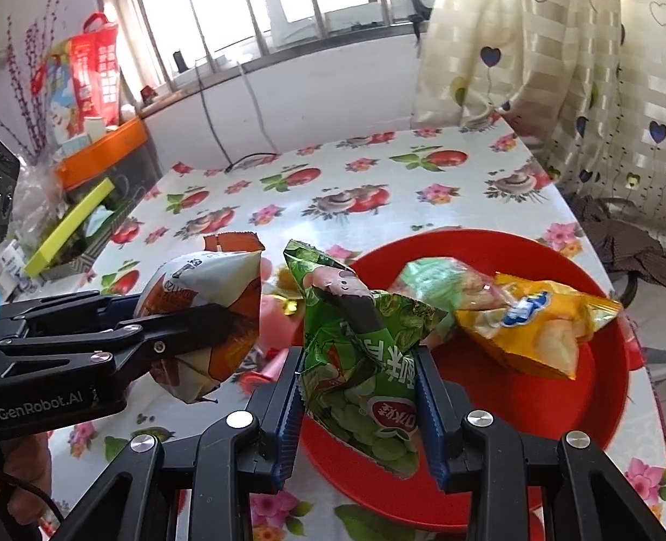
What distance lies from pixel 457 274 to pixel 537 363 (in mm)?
83

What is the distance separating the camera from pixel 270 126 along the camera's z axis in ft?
2.371

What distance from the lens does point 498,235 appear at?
23.9 cm

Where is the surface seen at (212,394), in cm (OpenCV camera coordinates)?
(-10.6, 10.8, 26.4)

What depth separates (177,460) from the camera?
6.8cm

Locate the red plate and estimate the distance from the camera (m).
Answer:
[520, 252], 0.230 m

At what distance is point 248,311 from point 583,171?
2.536ft

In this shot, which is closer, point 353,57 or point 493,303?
point 493,303

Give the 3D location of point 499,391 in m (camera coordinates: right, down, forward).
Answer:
(0.110, 0.082, 0.192)

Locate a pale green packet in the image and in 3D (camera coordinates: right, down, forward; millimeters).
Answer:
[433, 279], at (65, 6, 208)

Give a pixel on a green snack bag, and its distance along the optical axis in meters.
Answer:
(363, 361), 0.098 meters

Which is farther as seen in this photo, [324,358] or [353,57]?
[353,57]

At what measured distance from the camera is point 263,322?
261 millimetres

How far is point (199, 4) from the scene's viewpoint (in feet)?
1.827

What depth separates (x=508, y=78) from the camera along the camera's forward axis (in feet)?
1.690

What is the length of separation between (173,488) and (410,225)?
1.134 feet

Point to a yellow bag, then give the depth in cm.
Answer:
(536, 328), 14.8 cm

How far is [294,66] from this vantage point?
61.9 cm

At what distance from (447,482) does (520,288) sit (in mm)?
152

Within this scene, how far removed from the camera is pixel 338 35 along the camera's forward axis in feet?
1.856

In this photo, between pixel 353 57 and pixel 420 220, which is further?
pixel 353 57
